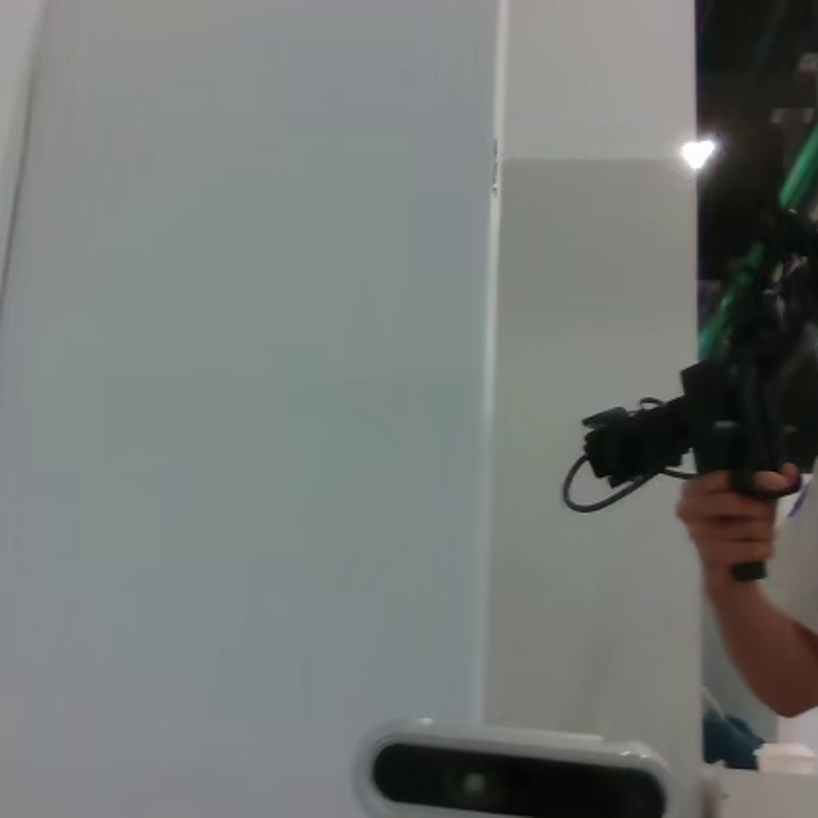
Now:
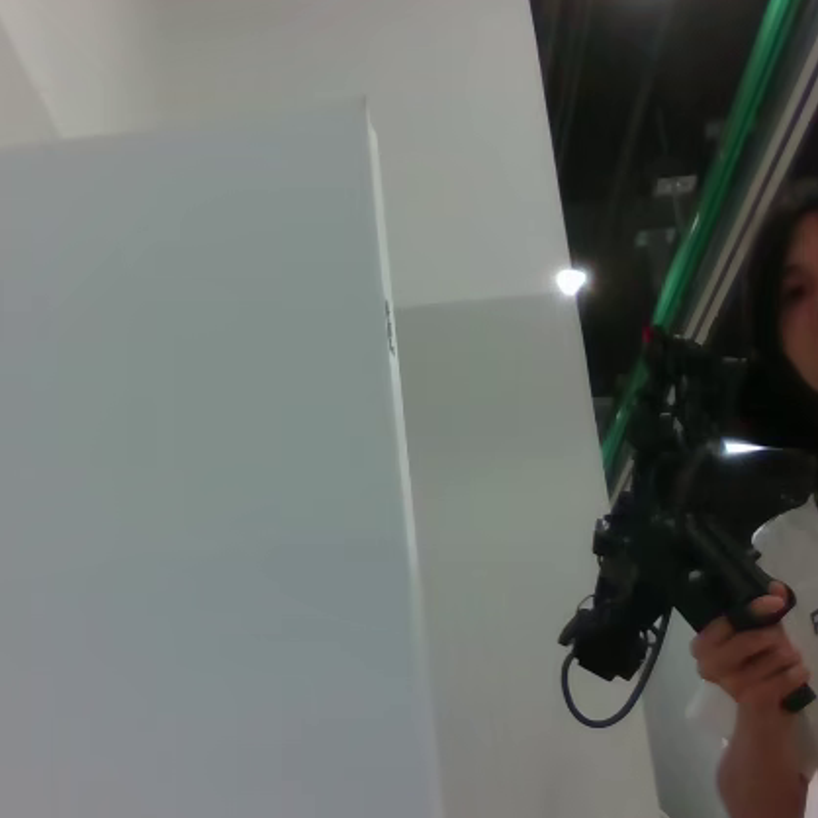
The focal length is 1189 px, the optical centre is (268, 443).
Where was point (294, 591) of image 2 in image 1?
[368, 420]
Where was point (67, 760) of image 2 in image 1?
[137, 551]
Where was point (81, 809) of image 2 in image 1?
[146, 596]
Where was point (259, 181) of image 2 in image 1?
[380, 3]
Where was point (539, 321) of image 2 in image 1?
[654, 191]
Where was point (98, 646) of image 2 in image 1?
[175, 451]
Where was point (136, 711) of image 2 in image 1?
[205, 514]
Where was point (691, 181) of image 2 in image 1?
out of view
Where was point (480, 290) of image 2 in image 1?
[596, 150]
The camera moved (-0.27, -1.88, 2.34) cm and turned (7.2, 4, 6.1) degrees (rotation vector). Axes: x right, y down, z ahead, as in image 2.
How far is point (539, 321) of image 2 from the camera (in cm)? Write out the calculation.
Same point in image 1: (654, 191)
Lens distortion: small
Without the rotation = (654, 191) rotated by (-7.2, -4, -6.1) degrees = (538, 313)
Parallax in y = 313 - 321 = -8 px, too small to triangulate
Depth ≈ 205.2 cm
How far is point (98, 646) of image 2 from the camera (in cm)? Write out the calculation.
Same point in image 1: (175, 451)
Lens distortion: small
Without the rotation = (175, 451) rotated by (-7.2, -4, -6.1) degrees = (99, 616)
Parallax in y = 616 - 646 = -30 px
Pixels from centre = 616 - 443 = 173 px
Depth = (focal length × move down - pixels from centre × move ahead) / parallax = (1189 × (-1.88) - 173 × 2.34) / (-30) = (-2235.32 - 404.82) / (-30) = -2640.14 / (-30) = 88.0 cm
